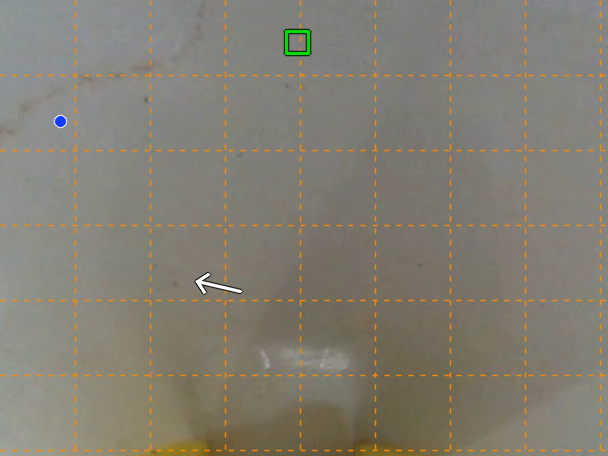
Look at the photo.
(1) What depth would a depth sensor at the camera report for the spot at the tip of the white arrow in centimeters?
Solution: 7.8 cm
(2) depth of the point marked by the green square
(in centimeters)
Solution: 6.6 cm
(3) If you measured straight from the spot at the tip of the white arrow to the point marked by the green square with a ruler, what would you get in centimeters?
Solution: 3.2 cm
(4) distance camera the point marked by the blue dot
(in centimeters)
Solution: 6.9 cm
